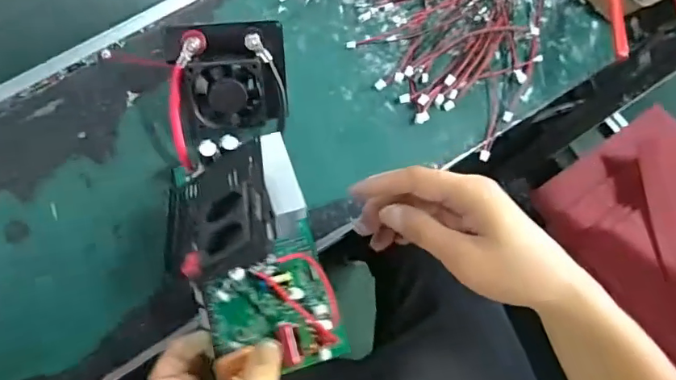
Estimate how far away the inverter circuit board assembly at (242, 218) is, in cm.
37.5
